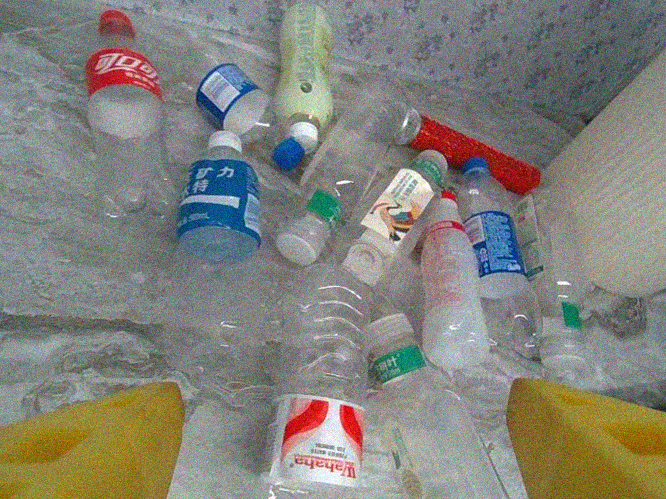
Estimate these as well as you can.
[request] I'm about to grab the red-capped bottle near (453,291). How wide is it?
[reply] The real-world width of the red-capped bottle near (453,291) is close to 5.0 cm.
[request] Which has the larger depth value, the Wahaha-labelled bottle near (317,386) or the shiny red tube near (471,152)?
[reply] Looking at the Wahaha-labelled bottle near (317,386) and the shiny red tube near (471,152), the one further back is the shiny red tube.
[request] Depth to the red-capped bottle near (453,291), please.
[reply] As far as I can tell, the red-capped bottle near (453,291) is 35.5 cm from the camera.
